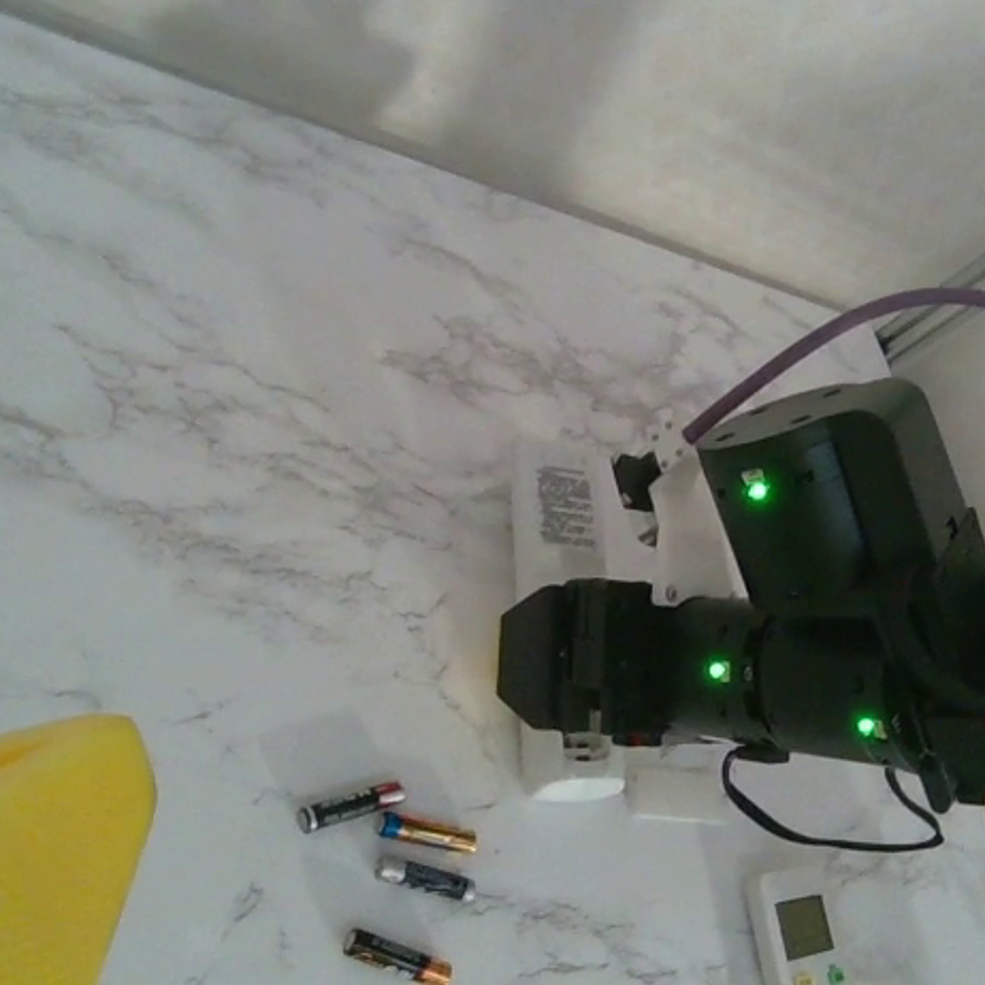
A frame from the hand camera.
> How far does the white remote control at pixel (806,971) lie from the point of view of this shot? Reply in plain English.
Around 416 millimeters.
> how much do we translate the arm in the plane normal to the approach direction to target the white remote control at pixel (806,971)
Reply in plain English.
Just 118 millimeters to the right and 334 millimeters down.
